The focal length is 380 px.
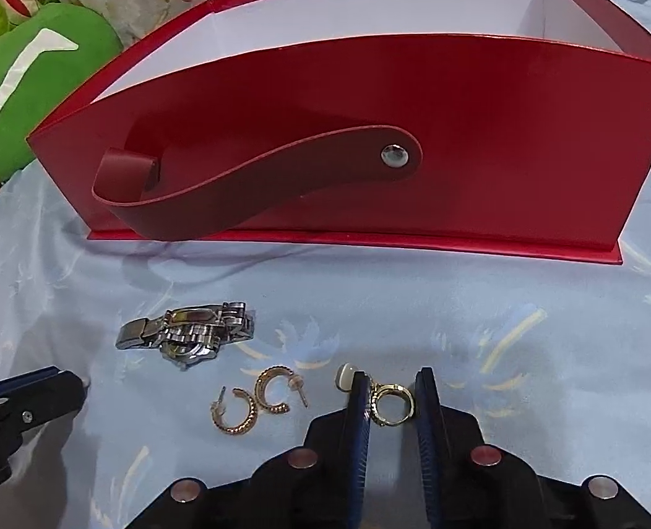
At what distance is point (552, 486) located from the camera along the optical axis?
0.185 feet

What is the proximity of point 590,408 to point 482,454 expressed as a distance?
65 millimetres

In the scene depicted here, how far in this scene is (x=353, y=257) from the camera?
168 mm

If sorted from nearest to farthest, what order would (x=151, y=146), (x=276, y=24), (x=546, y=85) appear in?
(x=546, y=85), (x=151, y=146), (x=276, y=24)

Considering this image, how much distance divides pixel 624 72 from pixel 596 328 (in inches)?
3.69

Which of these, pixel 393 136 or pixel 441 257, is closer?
pixel 393 136

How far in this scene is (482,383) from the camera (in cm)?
11.8

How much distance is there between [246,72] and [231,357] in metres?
0.108

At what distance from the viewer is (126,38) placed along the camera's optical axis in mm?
528

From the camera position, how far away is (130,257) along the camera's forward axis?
21.2 cm

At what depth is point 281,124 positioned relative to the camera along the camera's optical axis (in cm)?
13.6

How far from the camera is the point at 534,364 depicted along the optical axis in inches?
4.58

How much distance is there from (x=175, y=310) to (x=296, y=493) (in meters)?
0.116

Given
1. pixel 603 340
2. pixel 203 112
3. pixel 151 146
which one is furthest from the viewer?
pixel 151 146

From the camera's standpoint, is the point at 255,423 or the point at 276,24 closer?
the point at 255,423

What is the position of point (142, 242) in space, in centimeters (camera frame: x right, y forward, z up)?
(-11.4, 21.7, 1.5)

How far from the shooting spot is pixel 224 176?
12.8 centimetres

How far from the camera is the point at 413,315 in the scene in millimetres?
142

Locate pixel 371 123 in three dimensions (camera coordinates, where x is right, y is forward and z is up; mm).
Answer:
(14, 125, 48)

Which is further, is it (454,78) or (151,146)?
(151,146)

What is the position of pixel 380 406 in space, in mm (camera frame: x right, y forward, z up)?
(18, 123, -48)

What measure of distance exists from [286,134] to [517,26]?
0.877 feet

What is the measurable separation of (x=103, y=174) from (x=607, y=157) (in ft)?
0.668
